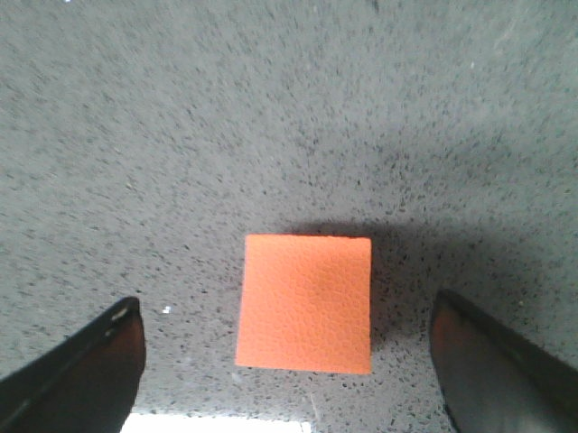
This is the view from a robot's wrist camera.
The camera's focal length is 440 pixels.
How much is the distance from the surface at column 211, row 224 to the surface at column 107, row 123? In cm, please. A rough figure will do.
Around 10 cm.
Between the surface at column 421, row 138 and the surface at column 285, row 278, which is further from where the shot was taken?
The surface at column 421, row 138.
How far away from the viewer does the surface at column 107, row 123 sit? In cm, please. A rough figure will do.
Around 30 cm.
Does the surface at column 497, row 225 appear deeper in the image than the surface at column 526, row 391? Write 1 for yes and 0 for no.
1
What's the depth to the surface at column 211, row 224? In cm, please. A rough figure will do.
Around 28 cm.
